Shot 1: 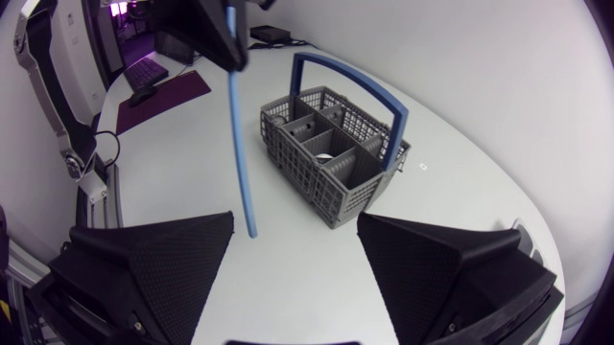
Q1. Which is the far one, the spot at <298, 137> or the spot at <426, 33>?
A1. the spot at <426, 33>

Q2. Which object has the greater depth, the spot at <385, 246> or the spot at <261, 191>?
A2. the spot at <261, 191>

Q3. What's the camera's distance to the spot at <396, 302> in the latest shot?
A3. 0.065m

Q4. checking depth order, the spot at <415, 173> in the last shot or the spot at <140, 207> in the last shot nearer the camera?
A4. the spot at <140, 207> in the last shot

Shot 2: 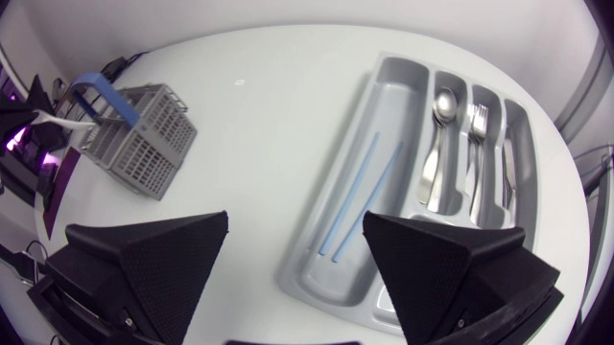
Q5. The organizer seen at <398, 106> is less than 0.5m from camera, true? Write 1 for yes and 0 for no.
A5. 1

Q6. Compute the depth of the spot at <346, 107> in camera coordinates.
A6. 0.326m

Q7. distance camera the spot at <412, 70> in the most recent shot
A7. 0.289m

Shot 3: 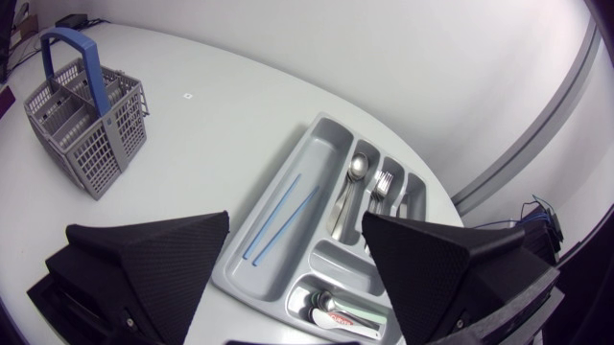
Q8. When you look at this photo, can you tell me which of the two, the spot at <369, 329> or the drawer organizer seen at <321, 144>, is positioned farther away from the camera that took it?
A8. the drawer organizer seen at <321, 144>

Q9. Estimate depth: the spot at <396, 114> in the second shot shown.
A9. 0.300m

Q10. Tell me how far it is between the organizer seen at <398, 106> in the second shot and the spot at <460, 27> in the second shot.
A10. 0.363m

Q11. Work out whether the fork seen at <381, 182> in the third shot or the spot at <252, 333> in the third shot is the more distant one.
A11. the fork seen at <381, 182> in the third shot

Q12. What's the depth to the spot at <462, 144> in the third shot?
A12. 0.632m

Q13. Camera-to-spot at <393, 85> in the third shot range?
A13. 0.575m

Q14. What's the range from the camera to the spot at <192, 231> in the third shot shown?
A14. 0.068m

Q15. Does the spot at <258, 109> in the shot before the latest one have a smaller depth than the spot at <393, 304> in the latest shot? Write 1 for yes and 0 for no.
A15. 0

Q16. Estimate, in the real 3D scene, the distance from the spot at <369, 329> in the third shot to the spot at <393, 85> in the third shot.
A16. 0.607m

